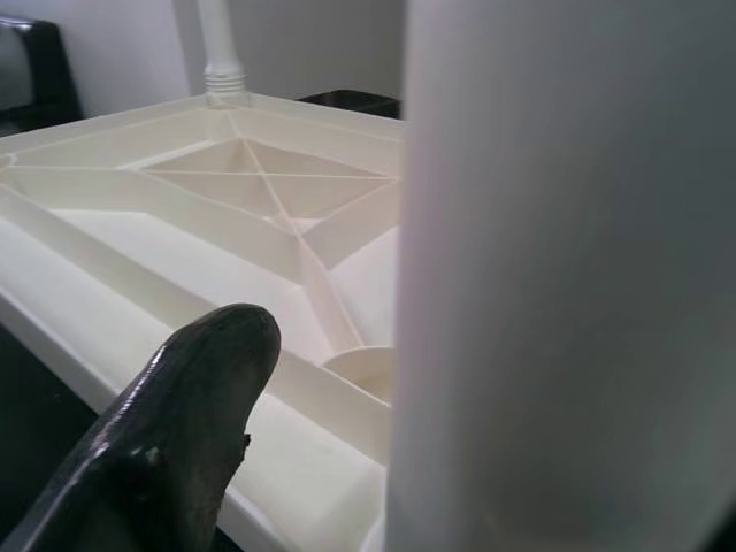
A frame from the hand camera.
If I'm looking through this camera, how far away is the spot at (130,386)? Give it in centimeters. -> The camera is 6.3cm from the spot at (130,386).
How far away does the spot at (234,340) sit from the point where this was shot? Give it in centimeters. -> Maybe 7.6cm.
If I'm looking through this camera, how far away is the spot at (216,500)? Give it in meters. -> About 0.069m.
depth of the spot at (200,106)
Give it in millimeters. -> It's 490mm away.
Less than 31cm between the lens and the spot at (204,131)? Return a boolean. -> false
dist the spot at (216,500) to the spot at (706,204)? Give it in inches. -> They're about 2.9in apart.
